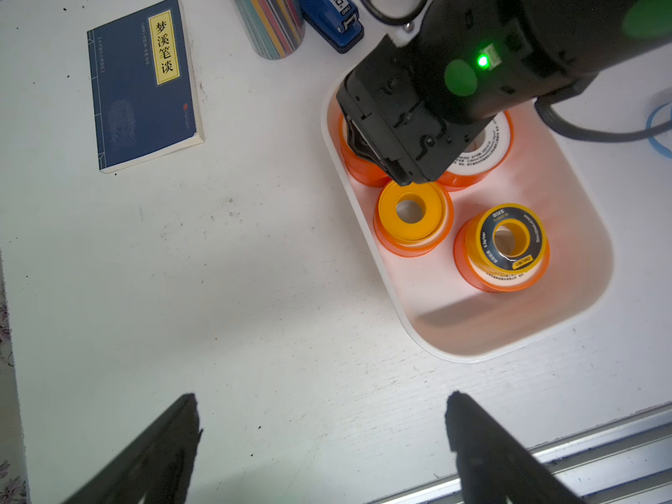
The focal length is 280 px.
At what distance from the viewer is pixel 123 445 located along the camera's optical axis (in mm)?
288

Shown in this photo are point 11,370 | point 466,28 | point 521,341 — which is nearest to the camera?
point 466,28

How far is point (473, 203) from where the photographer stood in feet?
0.91

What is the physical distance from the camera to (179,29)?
13.29 inches

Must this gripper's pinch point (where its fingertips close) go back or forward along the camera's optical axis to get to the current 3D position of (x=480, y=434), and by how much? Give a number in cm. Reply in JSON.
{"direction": "back", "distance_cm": 2.0}

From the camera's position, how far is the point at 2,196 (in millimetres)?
345

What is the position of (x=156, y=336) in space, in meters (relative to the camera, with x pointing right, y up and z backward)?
(-0.191, -0.084, -0.298)

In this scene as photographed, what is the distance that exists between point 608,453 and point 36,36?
2.555 ft

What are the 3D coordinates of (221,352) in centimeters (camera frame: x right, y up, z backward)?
(-11.8, -9.6, -28.9)

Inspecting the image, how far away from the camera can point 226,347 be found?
0.947 feet

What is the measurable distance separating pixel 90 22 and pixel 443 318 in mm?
555

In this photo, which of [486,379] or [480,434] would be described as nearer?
[480,434]

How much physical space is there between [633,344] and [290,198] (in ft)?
1.10

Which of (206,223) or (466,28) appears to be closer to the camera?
(466,28)

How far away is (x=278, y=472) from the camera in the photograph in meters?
0.27

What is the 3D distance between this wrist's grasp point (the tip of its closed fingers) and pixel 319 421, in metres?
0.20

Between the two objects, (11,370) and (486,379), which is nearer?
(486,379)

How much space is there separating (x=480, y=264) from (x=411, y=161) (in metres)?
0.13

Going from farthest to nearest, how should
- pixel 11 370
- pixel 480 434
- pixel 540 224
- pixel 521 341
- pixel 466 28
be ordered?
pixel 11 370
pixel 540 224
pixel 521 341
pixel 466 28
pixel 480 434

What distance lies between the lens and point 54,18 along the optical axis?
0.37 meters

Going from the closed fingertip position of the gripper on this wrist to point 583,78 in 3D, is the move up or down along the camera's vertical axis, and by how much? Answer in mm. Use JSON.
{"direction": "up", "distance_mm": 104}

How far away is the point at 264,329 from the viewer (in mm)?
287

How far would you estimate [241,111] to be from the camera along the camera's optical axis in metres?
0.32

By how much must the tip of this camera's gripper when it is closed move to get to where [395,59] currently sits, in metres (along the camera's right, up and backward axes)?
(0.031, 0.139, -0.045)

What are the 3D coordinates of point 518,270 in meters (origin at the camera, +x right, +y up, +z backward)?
(0.144, -0.013, -0.227)

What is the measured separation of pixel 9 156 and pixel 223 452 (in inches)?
17.07

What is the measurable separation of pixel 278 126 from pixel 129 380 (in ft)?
0.99
